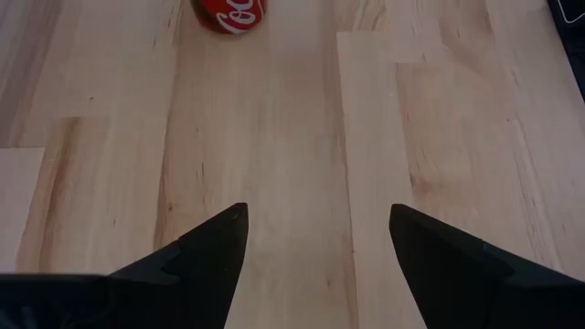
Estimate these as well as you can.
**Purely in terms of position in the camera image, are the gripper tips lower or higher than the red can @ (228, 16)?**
lower

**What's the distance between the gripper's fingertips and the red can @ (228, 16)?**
20 cm

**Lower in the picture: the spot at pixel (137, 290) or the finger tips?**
the spot at pixel (137, 290)

